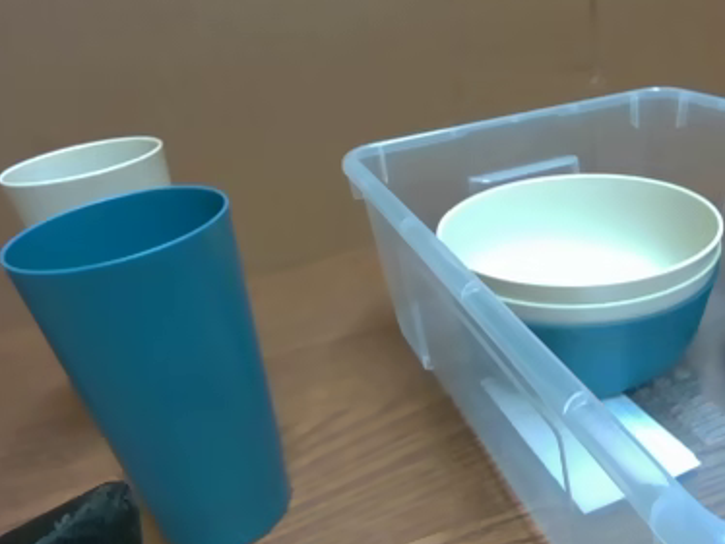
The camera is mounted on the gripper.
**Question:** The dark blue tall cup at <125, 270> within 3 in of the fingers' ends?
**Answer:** No.

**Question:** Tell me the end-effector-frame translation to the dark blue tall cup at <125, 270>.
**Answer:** 4.7 in left / 0.8 in down / 5.4 in forward.

